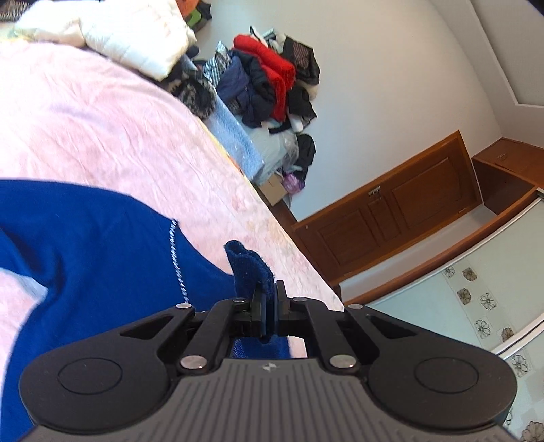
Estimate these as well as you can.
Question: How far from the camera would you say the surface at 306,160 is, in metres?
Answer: About 2.138 metres.

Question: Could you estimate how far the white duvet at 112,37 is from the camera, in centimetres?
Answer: 37.7 centimetres from the camera.

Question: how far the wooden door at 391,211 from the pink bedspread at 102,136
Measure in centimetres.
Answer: It's about 258.3 centimetres.

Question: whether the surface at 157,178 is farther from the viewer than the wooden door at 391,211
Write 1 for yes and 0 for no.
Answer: 0

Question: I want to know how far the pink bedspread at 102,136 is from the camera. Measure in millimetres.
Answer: 329 millimetres, roughly.

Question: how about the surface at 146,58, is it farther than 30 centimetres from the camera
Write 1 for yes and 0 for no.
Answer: 1

